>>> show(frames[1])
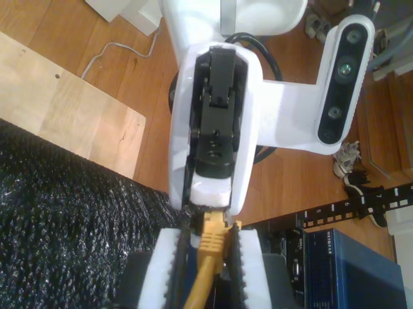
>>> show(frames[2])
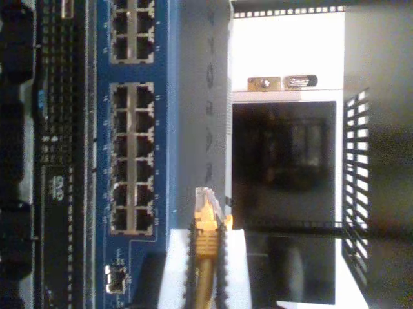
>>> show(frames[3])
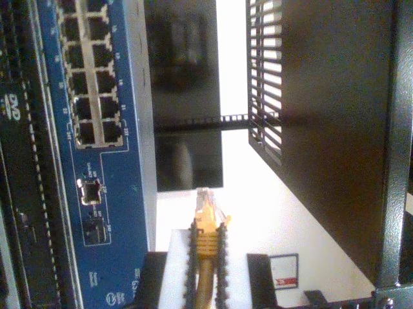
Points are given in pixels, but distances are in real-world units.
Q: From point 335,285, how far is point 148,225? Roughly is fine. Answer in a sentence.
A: It comes to 175 inches.
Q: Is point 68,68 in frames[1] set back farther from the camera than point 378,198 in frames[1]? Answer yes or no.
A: yes
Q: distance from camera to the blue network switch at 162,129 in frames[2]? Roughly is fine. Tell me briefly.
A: Looks like 9 inches.
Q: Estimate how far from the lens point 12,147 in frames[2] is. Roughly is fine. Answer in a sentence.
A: It's roughly 9 inches from the lens.
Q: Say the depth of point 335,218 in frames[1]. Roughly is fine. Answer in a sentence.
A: Its depth is about 23 inches.
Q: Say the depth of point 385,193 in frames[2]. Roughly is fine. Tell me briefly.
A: 14 inches.
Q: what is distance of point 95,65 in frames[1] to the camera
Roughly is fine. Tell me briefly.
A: About 69 inches.
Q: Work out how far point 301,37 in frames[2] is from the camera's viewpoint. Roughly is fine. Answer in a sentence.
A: The depth is 30 inches.
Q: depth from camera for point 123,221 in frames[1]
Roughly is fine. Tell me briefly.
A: Maybe 22 inches.
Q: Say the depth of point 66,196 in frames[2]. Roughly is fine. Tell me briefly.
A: Looks like 9 inches.
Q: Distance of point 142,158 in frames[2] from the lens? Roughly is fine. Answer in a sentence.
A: I'd estimate 9 inches.
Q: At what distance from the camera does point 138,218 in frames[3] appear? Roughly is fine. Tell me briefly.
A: 9 inches.
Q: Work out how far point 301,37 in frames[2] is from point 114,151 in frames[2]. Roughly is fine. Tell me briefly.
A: 25 inches or so.
